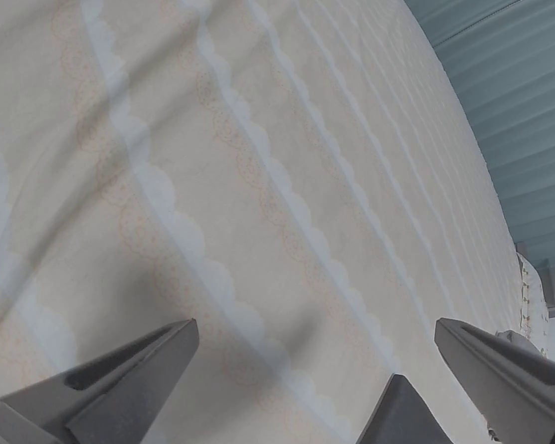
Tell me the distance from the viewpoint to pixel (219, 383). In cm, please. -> 12.4 centimetres.
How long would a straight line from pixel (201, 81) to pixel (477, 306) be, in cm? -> 56.1 centimetres.
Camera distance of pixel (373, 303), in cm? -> 21.0 centimetres.
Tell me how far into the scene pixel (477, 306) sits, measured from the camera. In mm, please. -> 398 millimetres.
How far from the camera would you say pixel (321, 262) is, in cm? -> 18.5 centimetres.
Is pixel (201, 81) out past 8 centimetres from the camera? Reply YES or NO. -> YES.
